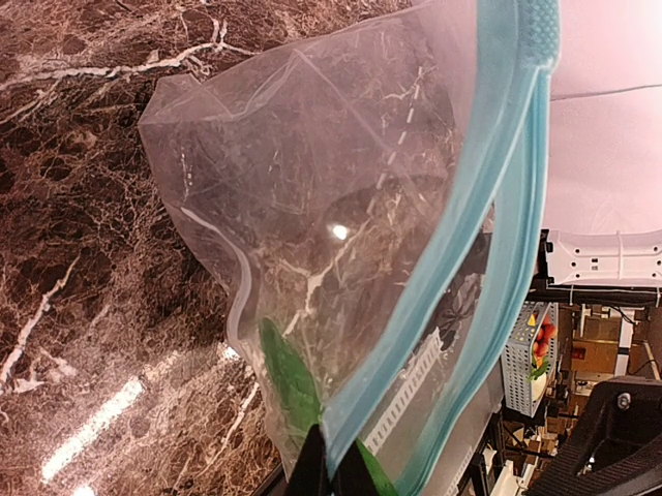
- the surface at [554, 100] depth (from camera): 48 centimeters
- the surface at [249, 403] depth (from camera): 26 centimeters
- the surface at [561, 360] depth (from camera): 336 centimeters
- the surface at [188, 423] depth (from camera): 23 centimeters
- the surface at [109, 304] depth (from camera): 19 centimeters
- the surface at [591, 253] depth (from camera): 36 centimeters
